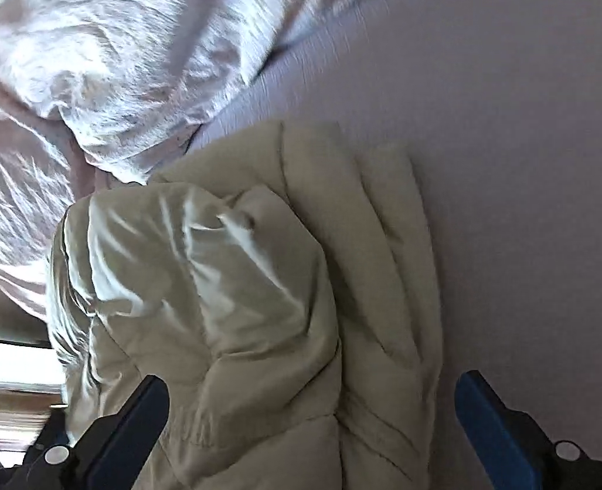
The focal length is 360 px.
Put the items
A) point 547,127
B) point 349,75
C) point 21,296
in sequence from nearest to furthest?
point 547,127 < point 349,75 < point 21,296

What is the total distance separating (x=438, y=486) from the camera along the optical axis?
111mm

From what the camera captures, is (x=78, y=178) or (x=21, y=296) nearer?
(x=78, y=178)

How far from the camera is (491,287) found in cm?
12.4

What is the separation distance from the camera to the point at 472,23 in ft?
0.505

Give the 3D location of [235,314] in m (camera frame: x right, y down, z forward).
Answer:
(-0.024, 0.025, 0.126)

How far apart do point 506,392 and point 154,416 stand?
12.0cm

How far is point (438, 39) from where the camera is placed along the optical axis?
169 millimetres

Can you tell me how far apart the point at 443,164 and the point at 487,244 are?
1.80 inches

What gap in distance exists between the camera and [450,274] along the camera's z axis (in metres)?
0.139

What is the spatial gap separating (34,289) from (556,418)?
2.315ft

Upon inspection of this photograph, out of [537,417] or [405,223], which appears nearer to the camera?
[537,417]

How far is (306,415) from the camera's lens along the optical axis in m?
0.116

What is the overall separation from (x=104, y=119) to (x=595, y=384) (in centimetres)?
41.2

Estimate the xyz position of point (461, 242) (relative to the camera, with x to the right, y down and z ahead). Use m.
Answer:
(0.066, -0.002, 0.139)

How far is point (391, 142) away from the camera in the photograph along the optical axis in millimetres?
183

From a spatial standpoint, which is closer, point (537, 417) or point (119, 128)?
point (537, 417)

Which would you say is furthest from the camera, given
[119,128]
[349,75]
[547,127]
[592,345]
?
[119,128]

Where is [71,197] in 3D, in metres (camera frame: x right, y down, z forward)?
(-0.285, -0.065, 0.378)

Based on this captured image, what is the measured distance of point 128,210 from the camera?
0.153 metres

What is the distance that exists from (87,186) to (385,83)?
1.175 ft

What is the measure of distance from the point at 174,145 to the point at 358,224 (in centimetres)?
29.1

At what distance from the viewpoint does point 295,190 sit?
14.4 centimetres
